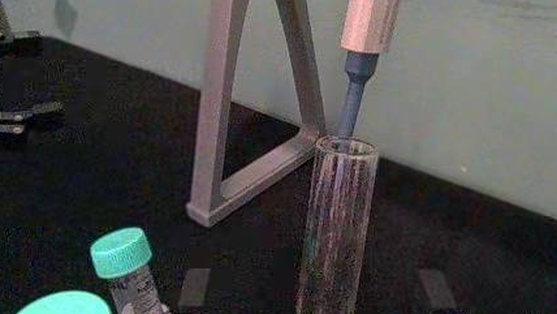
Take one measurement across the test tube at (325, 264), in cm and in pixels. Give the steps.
Physical size ≈ 1.7 cm
Edge pixels: (301, 261), (360, 269)
Size in pixels = √((360 - 301)² + (269 - 261)²) = 60 px
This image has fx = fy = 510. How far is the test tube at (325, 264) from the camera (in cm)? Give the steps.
Distance = focal length · physical size / size in pixels = 510 · 1.7 / 60 = 14.4 cm
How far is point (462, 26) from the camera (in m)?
0.39
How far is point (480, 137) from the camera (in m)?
0.42
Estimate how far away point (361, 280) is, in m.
0.34
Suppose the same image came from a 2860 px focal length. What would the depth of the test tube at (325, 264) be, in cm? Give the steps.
Distance = focal length · physical size / size in pixels = 2860 · 1.7 / 60 = 81.0 cm
